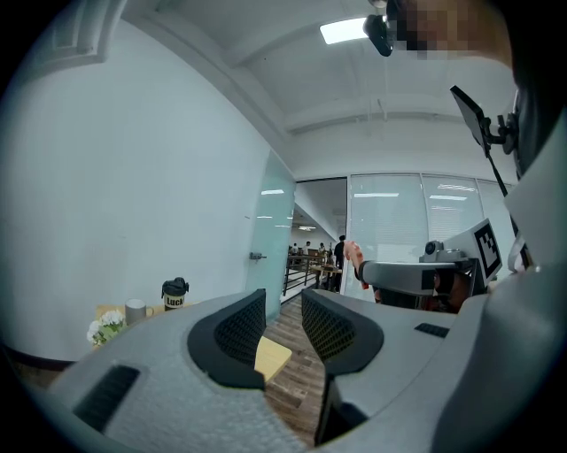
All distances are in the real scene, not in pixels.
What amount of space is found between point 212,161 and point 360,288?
2.17 metres

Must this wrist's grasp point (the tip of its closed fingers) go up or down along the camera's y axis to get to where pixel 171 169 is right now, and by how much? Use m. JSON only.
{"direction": "up", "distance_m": 0.444}

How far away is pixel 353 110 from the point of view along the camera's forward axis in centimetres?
159.3

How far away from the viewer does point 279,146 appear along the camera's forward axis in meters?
2.30

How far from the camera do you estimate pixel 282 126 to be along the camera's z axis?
6.990 ft

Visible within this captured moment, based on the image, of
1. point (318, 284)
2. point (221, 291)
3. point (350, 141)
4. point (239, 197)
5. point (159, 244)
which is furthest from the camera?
point (318, 284)

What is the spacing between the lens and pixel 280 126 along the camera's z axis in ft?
6.84

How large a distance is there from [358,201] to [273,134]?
1795 millimetres

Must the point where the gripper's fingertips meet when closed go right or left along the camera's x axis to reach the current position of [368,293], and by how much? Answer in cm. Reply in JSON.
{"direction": "right", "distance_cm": 107.1}

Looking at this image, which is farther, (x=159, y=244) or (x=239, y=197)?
(x=239, y=197)

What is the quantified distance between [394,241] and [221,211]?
2.06 m

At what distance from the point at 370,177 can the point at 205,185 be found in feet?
6.95

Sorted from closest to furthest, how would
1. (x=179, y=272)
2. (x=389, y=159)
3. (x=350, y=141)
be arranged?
(x=179, y=272) → (x=389, y=159) → (x=350, y=141)

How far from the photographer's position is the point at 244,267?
4.619 ft

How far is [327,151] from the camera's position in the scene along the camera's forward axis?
2127 mm

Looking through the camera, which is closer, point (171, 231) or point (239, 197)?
point (171, 231)

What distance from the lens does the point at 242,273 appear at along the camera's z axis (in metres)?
1.37

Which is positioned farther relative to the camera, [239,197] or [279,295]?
[279,295]

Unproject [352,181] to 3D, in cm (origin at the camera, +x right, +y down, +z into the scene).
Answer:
(103.7, -65.4, 184.5)

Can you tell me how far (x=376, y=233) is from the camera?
1.57 meters

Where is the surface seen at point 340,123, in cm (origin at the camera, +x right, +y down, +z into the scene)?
(109.1, -195.0, 208.6)

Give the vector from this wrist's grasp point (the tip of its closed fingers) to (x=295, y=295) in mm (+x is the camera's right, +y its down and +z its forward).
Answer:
(268, 1618, 2794)

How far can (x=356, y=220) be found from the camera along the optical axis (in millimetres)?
1715

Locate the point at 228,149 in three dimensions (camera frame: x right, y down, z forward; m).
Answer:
(-0.540, -0.739, 1.145)

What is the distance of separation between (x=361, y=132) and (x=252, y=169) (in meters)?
2.06

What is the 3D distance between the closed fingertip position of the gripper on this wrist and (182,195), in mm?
1074

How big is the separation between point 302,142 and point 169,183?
95.53 inches
